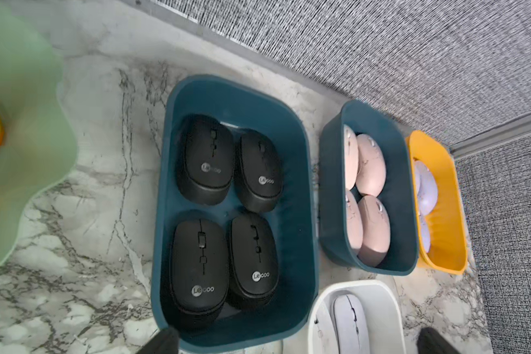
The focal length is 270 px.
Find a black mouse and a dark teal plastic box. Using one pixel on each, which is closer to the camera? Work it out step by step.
Black mouse: at (204, 175), depth ~ 28.2 cm
Dark teal plastic box: at (244, 109), depth ~ 32.7 cm
Compare the depths: 28.2 < 32.7
Closer: black mouse
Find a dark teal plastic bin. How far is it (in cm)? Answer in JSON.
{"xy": [366, 121], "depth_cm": 45.4}
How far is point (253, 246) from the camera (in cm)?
29.6
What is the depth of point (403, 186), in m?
0.45
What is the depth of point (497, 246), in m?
0.69
